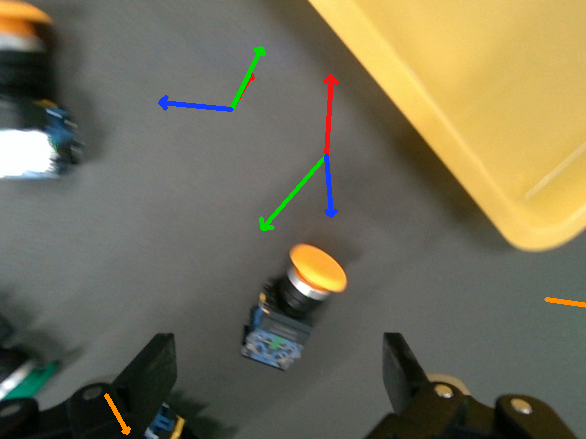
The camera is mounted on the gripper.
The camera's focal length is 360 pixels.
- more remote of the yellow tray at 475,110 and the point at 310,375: the point at 310,375
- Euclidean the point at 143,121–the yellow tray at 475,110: 0.196 m
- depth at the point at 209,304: 0.238 m
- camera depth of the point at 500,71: 0.209 m
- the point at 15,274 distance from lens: 0.213 m
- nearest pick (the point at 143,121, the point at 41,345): the point at 143,121
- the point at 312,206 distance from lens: 0.226 m
